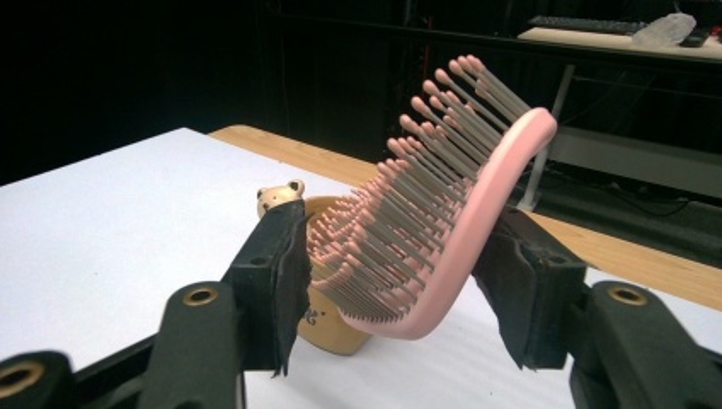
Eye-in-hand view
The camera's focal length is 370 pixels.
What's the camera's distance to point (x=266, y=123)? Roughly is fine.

1.42 m

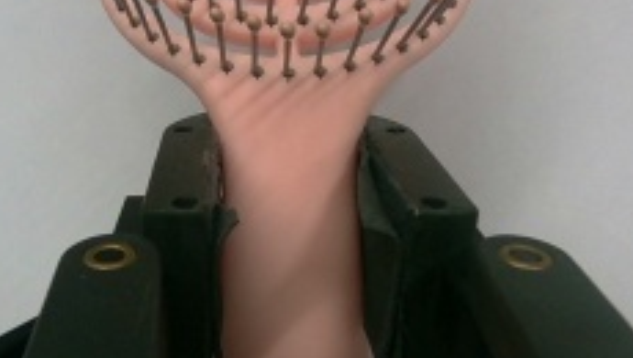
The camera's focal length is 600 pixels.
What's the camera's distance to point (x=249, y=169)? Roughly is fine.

0.09 m

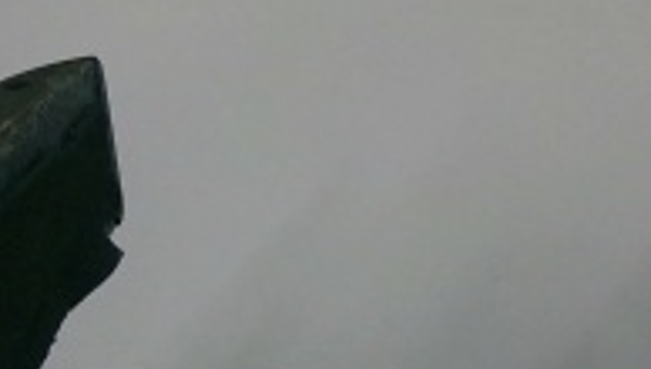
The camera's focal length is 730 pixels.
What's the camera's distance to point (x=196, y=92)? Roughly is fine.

0.23 m

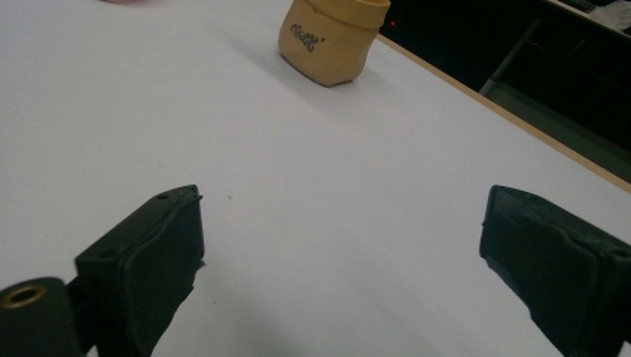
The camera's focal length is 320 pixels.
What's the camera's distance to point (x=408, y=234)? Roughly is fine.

0.19 m

